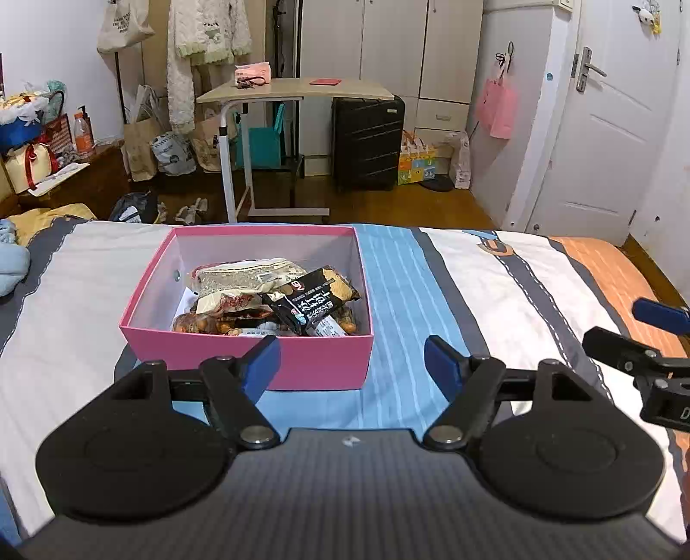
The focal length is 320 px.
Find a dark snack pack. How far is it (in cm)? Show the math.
Location: (300, 302)
Opposite edges: (298, 278), (324, 316)
Size in pixels = √((324 − 298)² + (316 − 278)²) = 46 px
Actual size ≈ 5.4 cm
Depth = focal length × actual size / size in pixels = 320 × 5.4 / 46 = 37.6 cm
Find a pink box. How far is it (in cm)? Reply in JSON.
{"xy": [312, 362], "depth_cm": 33.3}
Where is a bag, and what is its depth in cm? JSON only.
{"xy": [140, 133], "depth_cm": 131.0}
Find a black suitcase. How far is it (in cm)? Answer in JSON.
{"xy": [367, 129], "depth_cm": 150.8}
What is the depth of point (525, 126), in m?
1.21
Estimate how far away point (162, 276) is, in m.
0.41
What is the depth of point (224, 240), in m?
0.46
